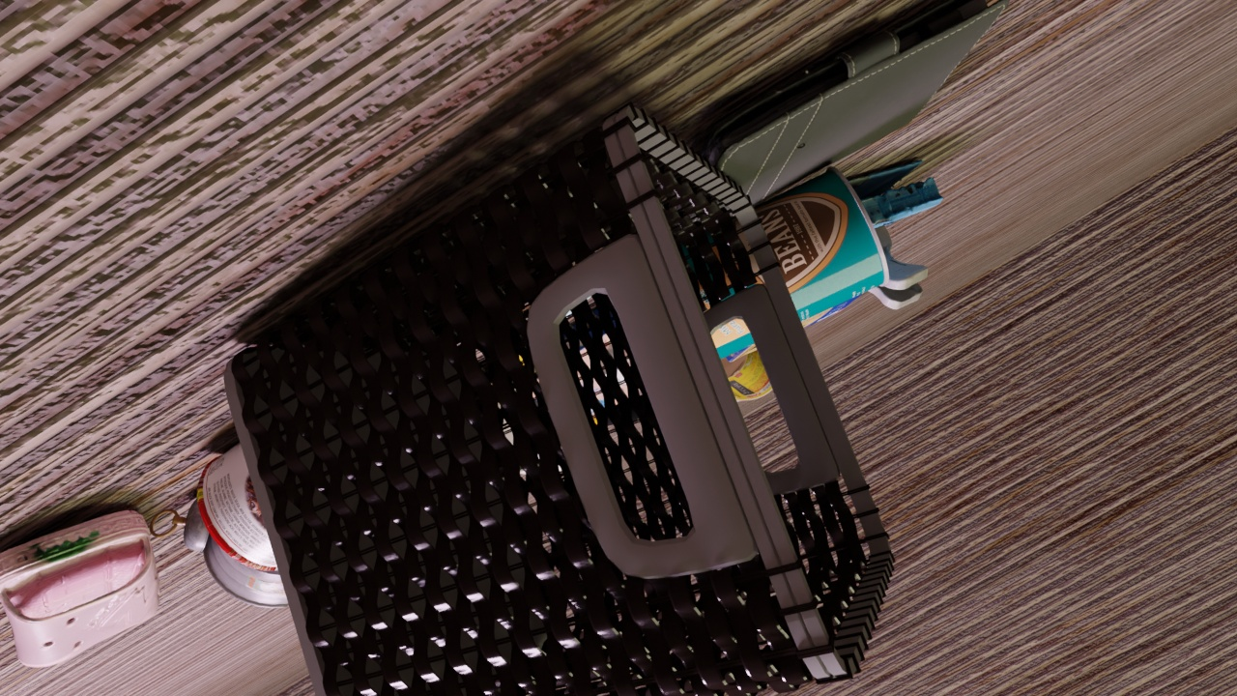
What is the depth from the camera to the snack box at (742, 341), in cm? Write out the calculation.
Edges: (720, 357), (859, 294)
True span parallel to the image plane: about 19.0 cm
Apparent span = sqrt((859 - 720)^2 + (357 - 294)^2) = 153 px
Focal length: about 890 px
Depth = focal length * true span / apparent span = 890 * 19.0 / 153 = 110.5 cm
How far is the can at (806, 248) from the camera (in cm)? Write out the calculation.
Edges: (714, 341), (882, 251)
True span parallel to the image plane: about 14.7 cm
Apparent span = sqrt((882 - 714)^2 + (341 - 251)^2) = 191 px
Depth = focal length * true span / apparent span = 890 * 14.7 / 191 = 68.5 cm
